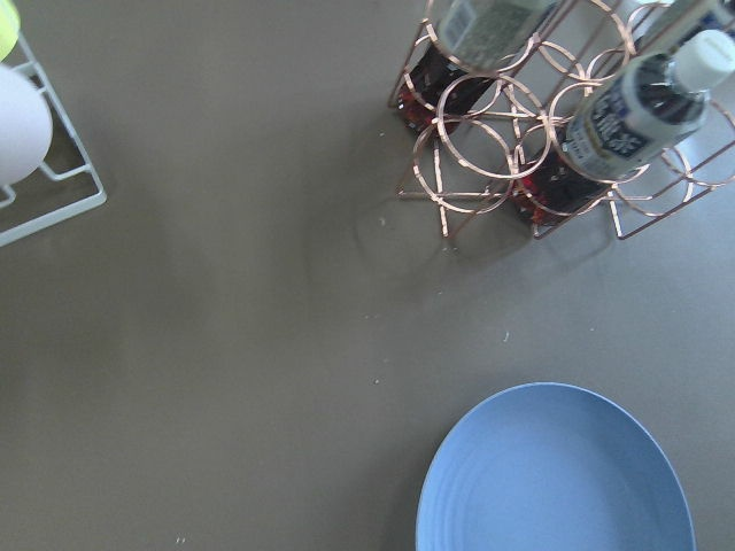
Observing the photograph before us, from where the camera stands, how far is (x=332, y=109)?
491 millimetres

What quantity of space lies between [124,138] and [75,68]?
3.06 inches

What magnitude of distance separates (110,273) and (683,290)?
1.682 ft

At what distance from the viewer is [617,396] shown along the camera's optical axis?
0.468 meters

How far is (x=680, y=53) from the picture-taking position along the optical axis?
315 millimetres

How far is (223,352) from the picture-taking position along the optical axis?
406mm

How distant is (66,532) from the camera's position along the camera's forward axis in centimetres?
35.0

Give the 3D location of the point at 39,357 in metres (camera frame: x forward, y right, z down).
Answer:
(0.378, -0.233, 0.056)

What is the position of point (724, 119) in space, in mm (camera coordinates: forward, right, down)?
(595, 399, -178)

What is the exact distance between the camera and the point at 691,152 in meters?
0.571

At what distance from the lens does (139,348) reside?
1.293 feet

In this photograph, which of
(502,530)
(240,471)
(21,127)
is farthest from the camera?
(502,530)

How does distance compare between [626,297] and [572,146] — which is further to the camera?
[626,297]

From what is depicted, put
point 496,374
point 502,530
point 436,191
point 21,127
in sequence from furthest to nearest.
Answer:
1. point 436,191
2. point 496,374
3. point 502,530
4. point 21,127

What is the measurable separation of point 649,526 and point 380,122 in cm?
41.3

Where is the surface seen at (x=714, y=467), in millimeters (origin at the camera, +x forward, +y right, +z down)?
(468, 305, 167)

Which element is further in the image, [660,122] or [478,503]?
[478,503]

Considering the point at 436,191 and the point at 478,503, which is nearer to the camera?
the point at 478,503

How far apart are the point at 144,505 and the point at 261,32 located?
0.411 meters

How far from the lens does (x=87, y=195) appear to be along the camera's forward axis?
419 millimetres

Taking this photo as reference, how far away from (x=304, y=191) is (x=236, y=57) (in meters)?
0.143

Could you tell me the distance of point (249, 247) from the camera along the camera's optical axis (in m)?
0.435

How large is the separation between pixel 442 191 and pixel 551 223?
10.2 cm
